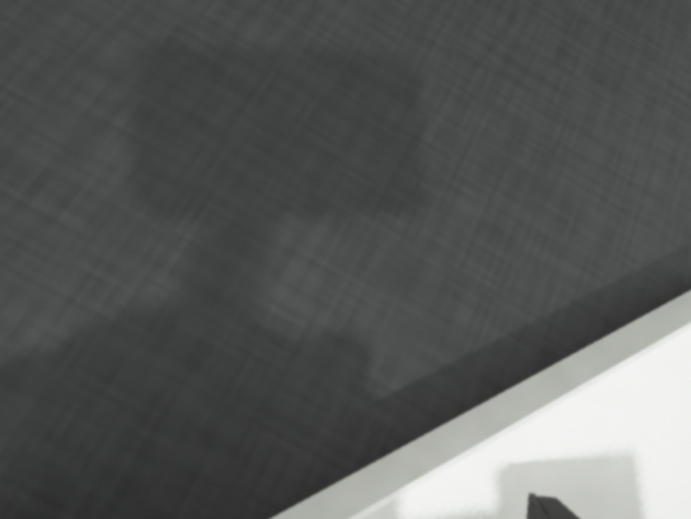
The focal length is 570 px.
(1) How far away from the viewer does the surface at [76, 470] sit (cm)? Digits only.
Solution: 11.7
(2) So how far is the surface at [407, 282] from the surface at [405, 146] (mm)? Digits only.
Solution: 40
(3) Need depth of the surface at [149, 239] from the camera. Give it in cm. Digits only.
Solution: 13.5
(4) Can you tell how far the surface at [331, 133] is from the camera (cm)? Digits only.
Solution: 15.5
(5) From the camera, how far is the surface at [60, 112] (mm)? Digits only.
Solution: 139
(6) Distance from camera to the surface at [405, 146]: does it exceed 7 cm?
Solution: Yes.
